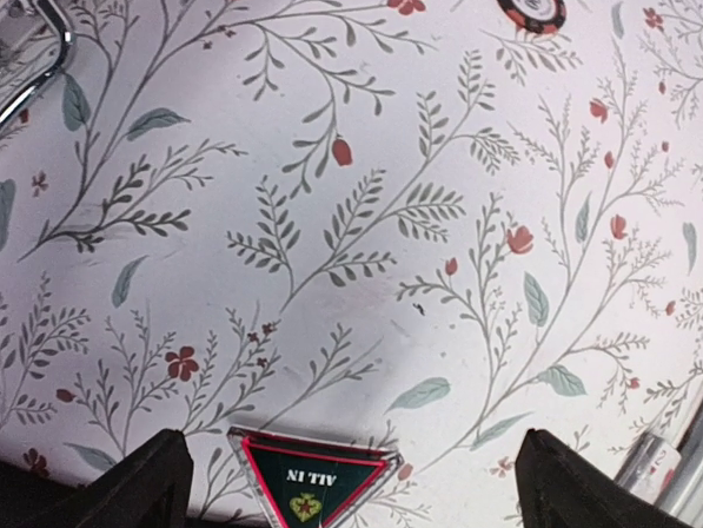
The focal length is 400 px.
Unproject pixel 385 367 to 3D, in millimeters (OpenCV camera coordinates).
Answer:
(13, 39, 150)

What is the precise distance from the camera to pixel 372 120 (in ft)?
0.49

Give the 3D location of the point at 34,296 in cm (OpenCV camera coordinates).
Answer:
(-13.8, 1.5, 13.7)

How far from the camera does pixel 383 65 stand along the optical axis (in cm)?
14.9

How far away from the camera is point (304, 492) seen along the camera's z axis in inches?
5.54

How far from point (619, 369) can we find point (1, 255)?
29.4 cm

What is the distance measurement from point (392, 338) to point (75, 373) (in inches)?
5.27

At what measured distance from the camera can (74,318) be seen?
0.456 feet

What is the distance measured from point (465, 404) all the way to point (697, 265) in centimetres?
15.4

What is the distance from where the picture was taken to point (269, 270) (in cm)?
14.6

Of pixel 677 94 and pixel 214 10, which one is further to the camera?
pixel 677 94

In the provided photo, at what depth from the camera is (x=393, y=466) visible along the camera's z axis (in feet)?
0.49

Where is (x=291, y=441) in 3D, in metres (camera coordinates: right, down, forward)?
(-0.023, 0.069, 0.145)

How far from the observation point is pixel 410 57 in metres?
0.15

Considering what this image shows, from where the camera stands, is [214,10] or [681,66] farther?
[681,66]

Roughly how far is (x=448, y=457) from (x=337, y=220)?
0.11 m

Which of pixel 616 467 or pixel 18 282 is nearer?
pixel 18 282

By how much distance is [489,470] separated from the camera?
6.05 inches

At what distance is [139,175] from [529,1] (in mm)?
195

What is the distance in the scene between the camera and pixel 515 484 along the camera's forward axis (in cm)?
15.5

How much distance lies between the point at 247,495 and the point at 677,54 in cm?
32.9
